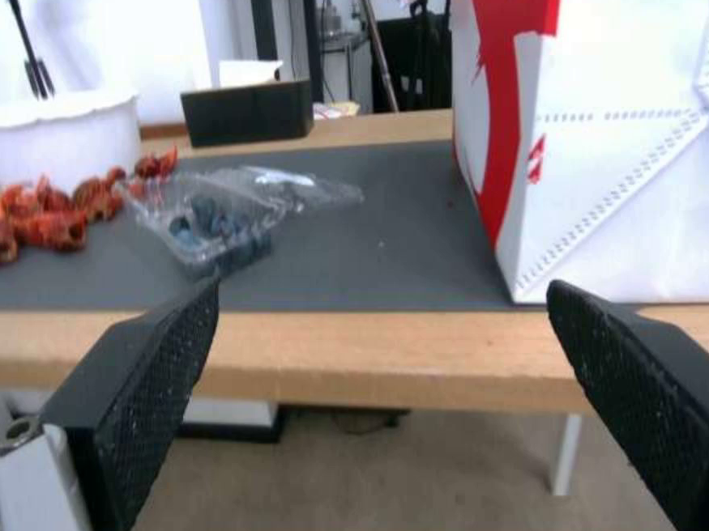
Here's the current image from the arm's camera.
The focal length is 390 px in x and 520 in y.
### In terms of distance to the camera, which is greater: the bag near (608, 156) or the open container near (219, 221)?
the open container

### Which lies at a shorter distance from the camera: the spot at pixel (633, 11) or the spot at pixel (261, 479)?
the spot at pixel (633, 11)

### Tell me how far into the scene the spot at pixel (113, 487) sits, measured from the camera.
about 2.8 inches

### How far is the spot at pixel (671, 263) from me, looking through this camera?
about 9.4 inches

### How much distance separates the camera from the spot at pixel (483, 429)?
about 47.5 inches

